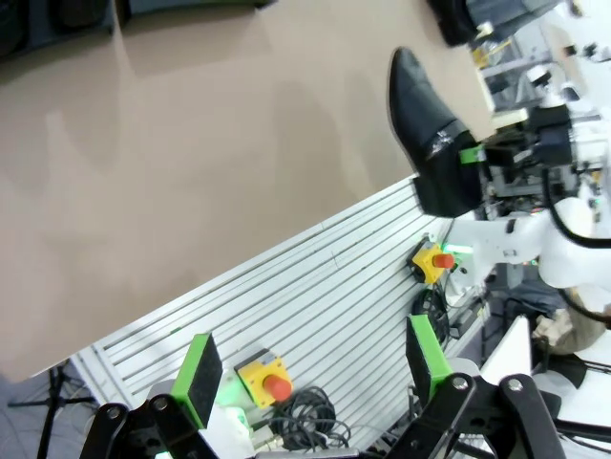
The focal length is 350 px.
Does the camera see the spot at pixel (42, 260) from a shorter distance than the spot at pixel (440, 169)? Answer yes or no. Yes
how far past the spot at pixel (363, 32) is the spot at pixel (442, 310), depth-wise 294 mm
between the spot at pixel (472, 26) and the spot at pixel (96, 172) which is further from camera The spot at pixel (472, 26)
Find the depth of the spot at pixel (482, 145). 458 mm
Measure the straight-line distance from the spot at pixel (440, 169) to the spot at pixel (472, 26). 530 mm
